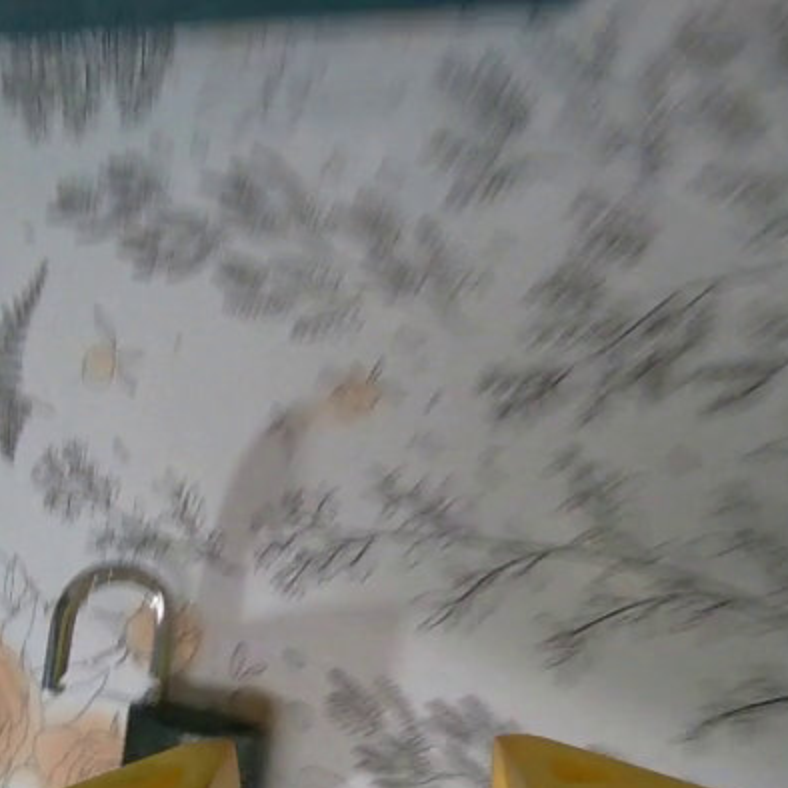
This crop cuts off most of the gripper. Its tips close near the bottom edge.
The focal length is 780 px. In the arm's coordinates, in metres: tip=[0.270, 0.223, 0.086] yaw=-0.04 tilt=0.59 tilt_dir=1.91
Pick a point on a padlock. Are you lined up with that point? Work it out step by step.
Padlock: pixel (161, 721)
Spot straight below the gripper: (445, 684)
Error right in the image ~ -0.062 m
Error up in the image ~ -0.008 m
Image right, in the arm's axes = (cos(yaw), sin(yaw)) = (cos(-0.04), sin(-0.04)) = (0.999, -0.040)
Image up, in the arm's axes = (-sin(yaw), cos(yaw)) = (0.040, 0.999)
Move = error right * image right + error up * image up = -0.062 * (0.999, -0.040) + (-0.008) * (0.040, 0.999) = (-0.062, -0.006) m
Target = tip + move = (0.270, 0.223) + (-0.062, -0.006) = (0.208, 0.217) m
Distance to move = sqrt((-0.062)**2 + (-0.006)**2) = 0.062 m
Lined up (within 0.02 m)? 0.062 >= 0.02, so no
